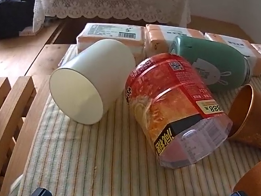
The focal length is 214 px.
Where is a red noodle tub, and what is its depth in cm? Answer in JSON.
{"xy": [174, 106], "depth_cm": 17.9}
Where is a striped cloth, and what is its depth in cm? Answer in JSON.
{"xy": [123, 186], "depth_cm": 20.3}
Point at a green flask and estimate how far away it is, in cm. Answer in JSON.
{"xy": [213, 64], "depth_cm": 27.0}
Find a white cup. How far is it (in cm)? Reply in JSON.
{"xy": [91, 82], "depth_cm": 20.2}
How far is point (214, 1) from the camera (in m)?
1.483
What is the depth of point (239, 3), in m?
1.480
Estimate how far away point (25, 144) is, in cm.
24.3
